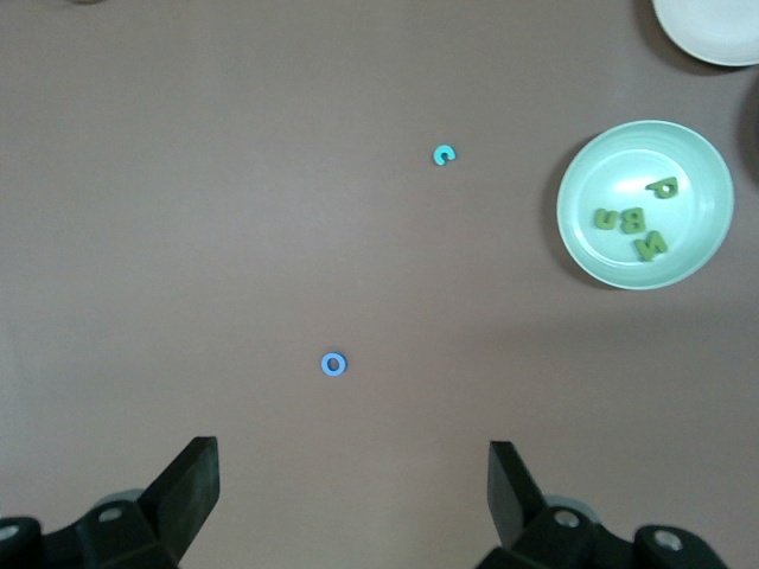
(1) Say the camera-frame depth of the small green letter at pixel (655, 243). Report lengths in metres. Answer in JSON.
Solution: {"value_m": 0.558}
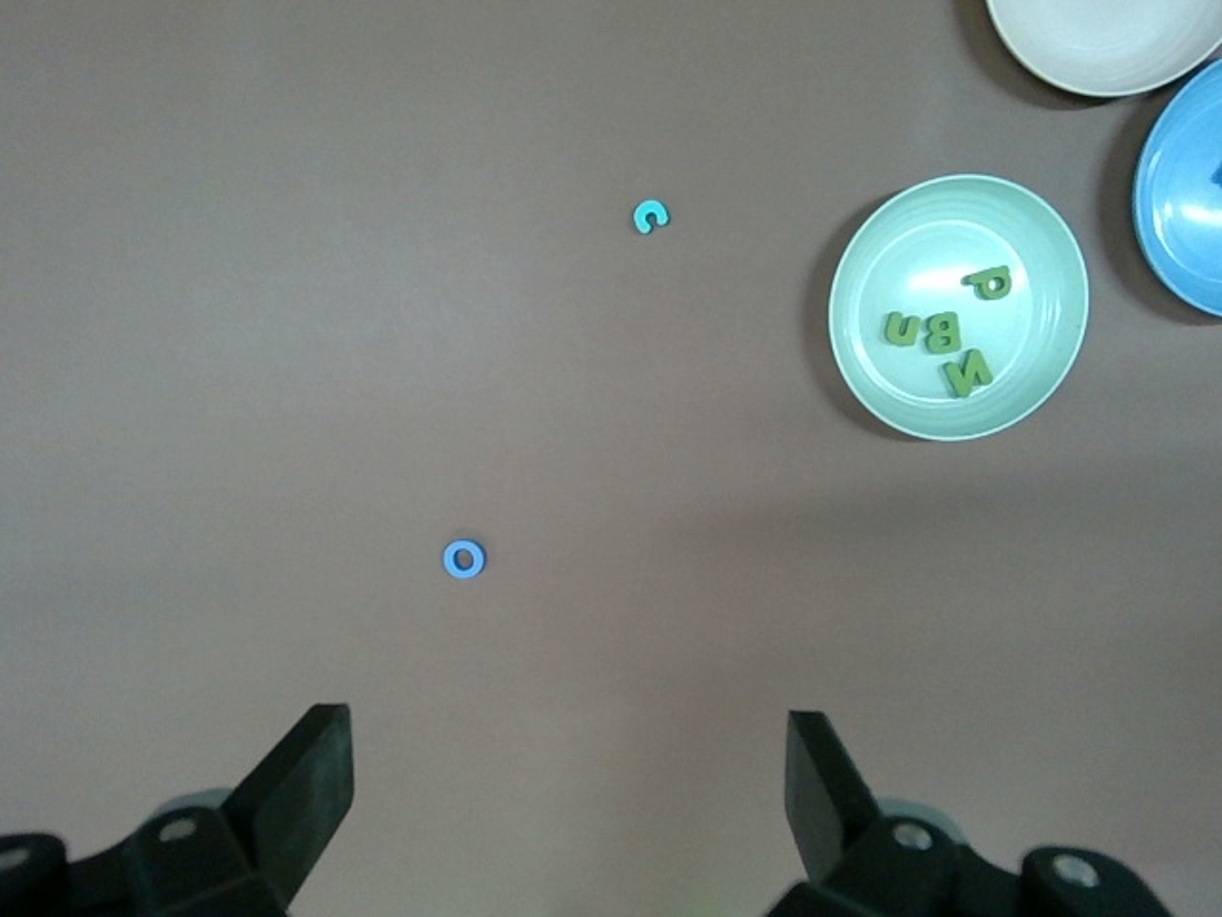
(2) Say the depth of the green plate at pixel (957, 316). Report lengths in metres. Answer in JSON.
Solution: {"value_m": 0.577}
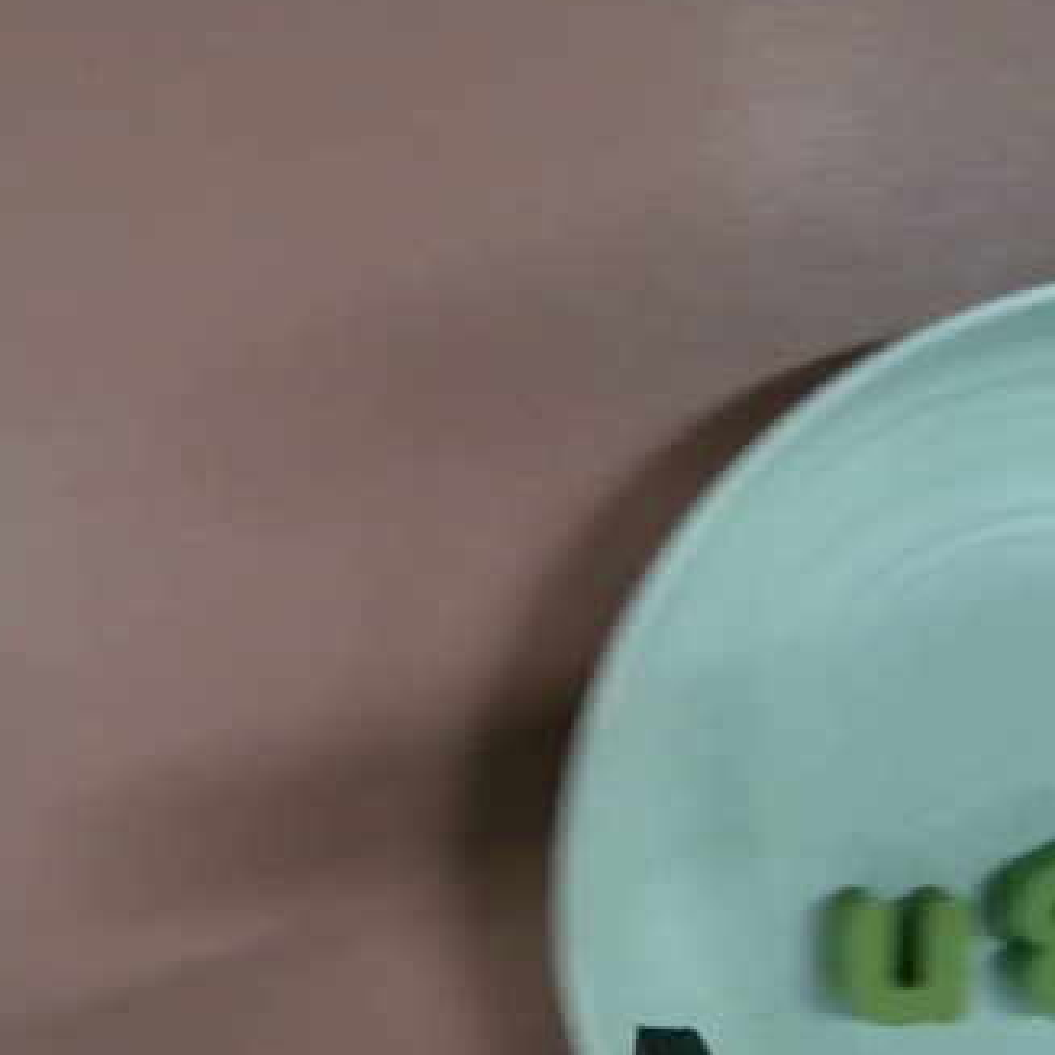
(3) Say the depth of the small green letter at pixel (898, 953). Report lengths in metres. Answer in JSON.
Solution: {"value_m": 0.229}
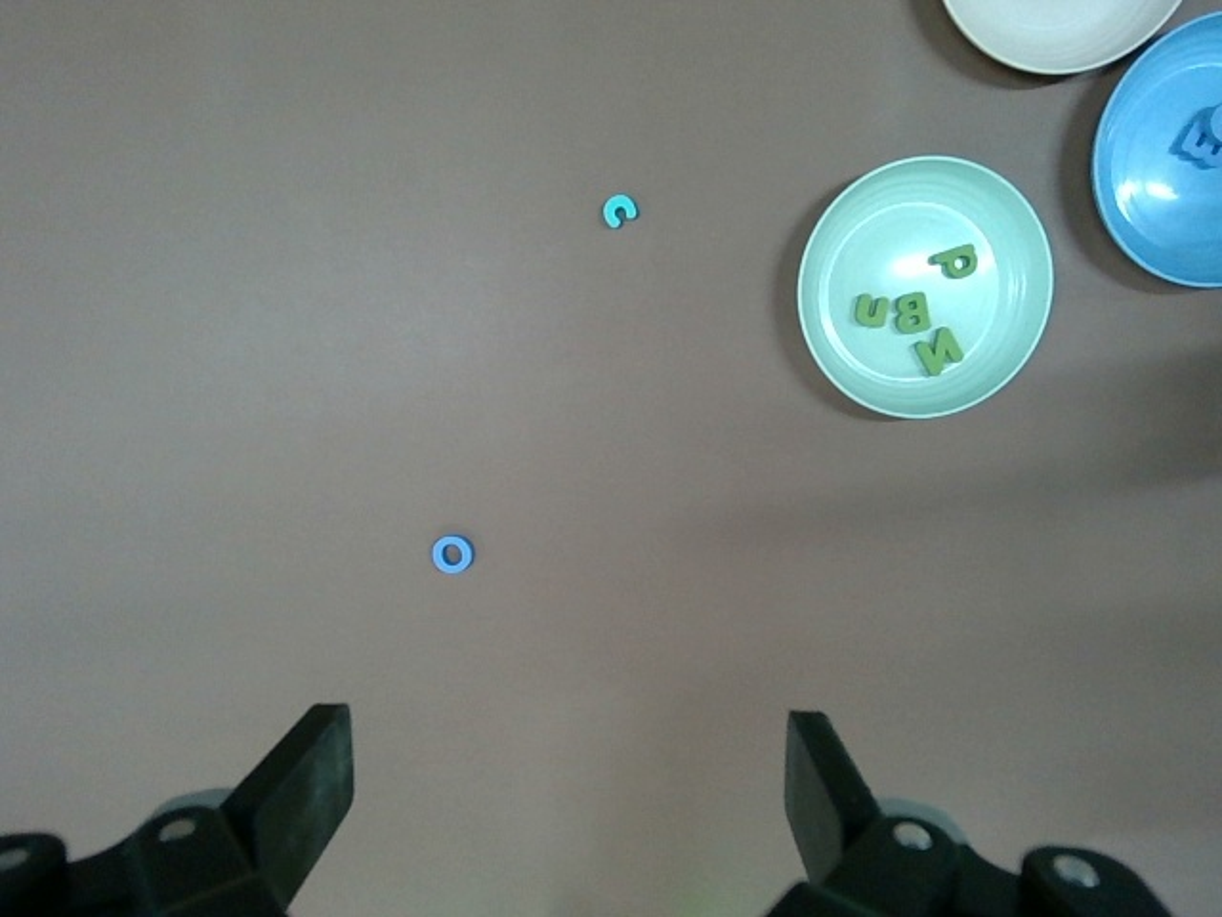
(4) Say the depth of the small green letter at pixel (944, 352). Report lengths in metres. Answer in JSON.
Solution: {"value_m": 0.590}
